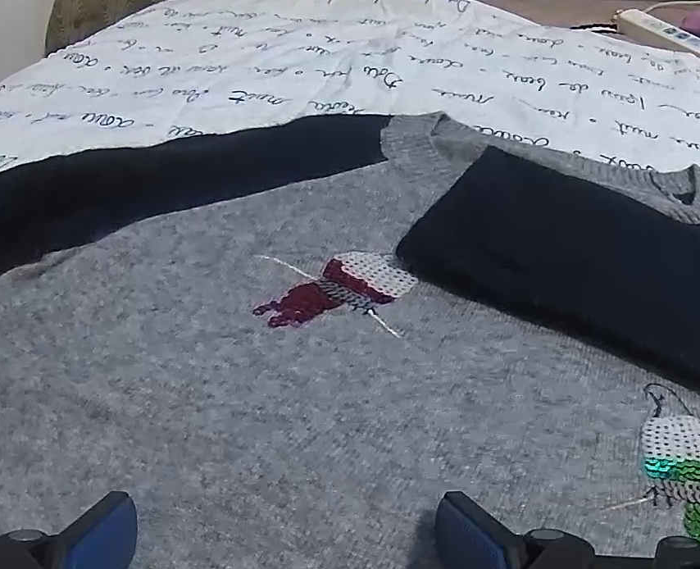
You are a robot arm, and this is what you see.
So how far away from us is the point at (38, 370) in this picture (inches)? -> 8.0 in
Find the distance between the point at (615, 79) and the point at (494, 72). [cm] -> 11.3 cm
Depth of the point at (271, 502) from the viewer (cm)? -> 16.2 cm
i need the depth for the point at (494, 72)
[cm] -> 48.9 cm
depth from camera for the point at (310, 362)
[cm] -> 21.1 cm
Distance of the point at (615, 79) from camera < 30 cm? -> No
